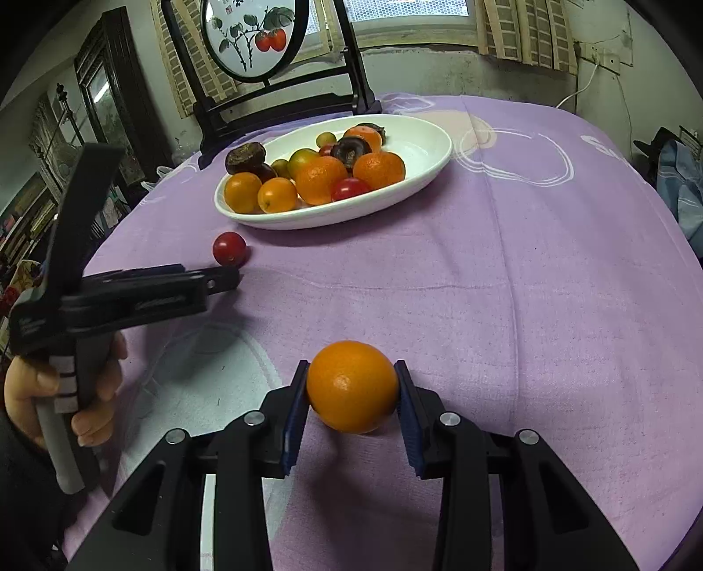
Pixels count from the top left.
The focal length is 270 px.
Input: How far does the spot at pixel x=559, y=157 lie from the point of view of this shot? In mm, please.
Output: 213 mm
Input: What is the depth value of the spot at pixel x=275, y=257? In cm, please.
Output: 20.9 cm
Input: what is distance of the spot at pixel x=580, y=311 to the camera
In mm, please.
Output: 122 mm
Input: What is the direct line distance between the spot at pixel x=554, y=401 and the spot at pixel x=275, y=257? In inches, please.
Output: 8.4 in
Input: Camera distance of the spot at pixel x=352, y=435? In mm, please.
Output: 119 mm
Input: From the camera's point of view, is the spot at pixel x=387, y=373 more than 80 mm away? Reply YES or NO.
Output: YES
